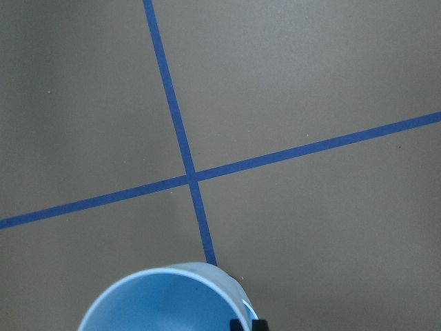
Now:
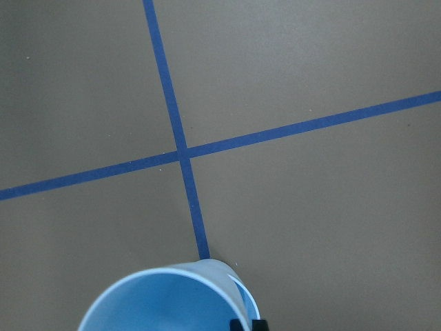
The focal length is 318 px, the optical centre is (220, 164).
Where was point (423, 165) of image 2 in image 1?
[413, 184]
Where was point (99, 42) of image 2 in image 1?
[113, 76]
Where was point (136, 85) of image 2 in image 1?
[147, 115]
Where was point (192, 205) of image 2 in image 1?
[201, 224]
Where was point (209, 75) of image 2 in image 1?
[214, 104]
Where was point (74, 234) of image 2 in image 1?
[95, 252]
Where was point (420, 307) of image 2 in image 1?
[412, 316]
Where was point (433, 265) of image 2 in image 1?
[424, 276]
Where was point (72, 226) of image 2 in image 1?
[94, 245]
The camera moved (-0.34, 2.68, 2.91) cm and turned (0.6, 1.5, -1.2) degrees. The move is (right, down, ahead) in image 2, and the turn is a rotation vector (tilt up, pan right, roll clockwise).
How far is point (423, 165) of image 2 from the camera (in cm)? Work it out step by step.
Same point in image 1: (413, 184)
Lens distortion: small
With the camera's turn undone = (413, 184) rotated by (-0.6, -1.5, 1.2) degrees = (401, 191)
Disparity in y = 191 - 165 = 26 px
Pixels from centre = 191 - 164 = 27 px
Depth = (focal length * move down - pixels from centre * move ahead) / disparity = (318 * 2.68 - 27 * 2.91) / 26 = (852.24 - 78.57) / 26 = 773.67 / 26 = 29.8 cm
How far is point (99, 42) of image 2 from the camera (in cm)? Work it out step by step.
Same point in image 1: (113, 76)
Lens distortion: small
With the camera's turn undone = (113, 76) rotated by (-0.6, -1.5, 1.2) degrees = (106, 76)
Disparity in y = 76 - 42 = 34 px
Pixels from centre = 76 - 164 = -88 px
Depth = (focal length * move down - pixels from centre * move ahead) / disparity = (318 * 2.68 - (-88) * 2.91) / 34 = (852.24 - (-256.08)) / 34 = 1108.32 / 34 = 32.6 cm
